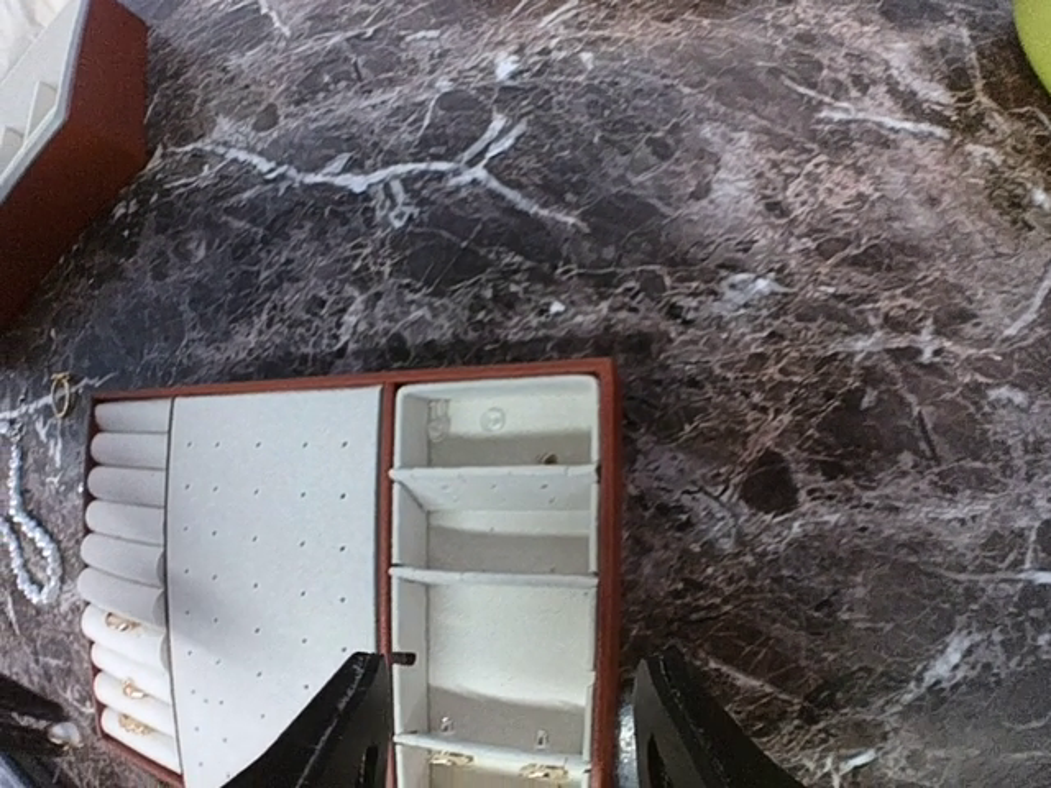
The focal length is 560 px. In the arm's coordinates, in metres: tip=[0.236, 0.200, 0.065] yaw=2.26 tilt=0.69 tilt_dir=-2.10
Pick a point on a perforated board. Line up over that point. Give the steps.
Perforated board: pixel (271, 483)
Where the gripper would land: (566, 622)
Gap right in the picture ≈ -0.085 m
Gap up in the picture ≈ 0.037 m
Picture right, in the arm's axes = (cos(yaw), sin(yaw)) = (cos(2.26), sin(2.26)) = (-0.636, 0.772)
Picture up, in the arm's axes = (-sin(yaw), cos(yaw)) = (-0.772, -0.636)
Move = gap right × picture right + gap up × picture up = -0.085 × (-0.636, 0.772) + 0.037 × (-0.772, -0.636) = (0.025, -0.089) m
Goal = tip + move = (0.236, 0.200) + (0.025, -0.089) = (0.261, 0.111) m
Length of the move = √(0.025² + (-0.089)²) = 0.092 m
Lined up already (within 0.02 m)? 0.092 ≥ 0.02, so no
